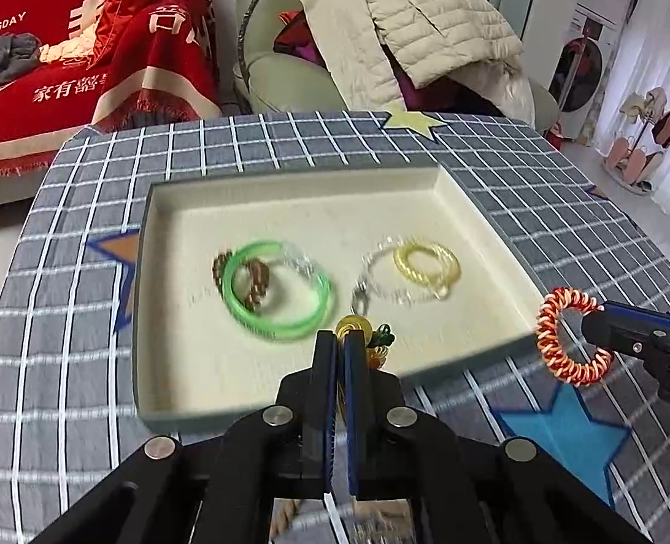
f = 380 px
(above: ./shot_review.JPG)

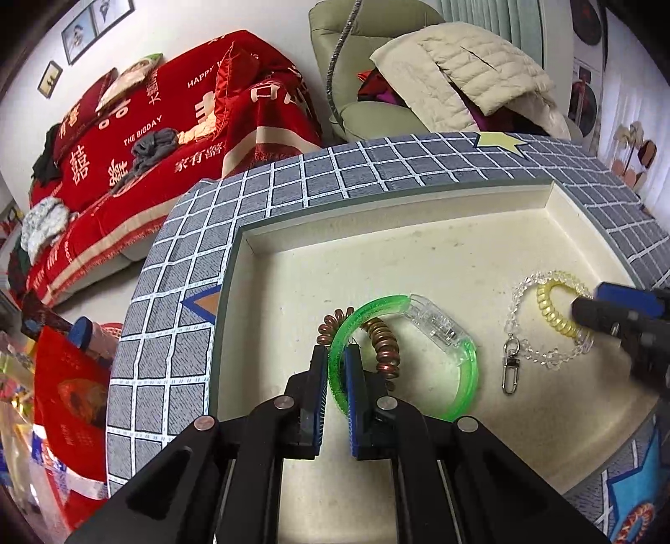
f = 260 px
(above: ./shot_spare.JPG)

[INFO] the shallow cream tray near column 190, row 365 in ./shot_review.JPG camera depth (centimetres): 22.7
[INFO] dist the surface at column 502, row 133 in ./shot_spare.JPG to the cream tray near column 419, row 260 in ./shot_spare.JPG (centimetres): 33.6
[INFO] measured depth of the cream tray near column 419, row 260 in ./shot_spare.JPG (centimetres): 17.5
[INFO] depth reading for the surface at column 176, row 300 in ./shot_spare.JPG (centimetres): 19.4
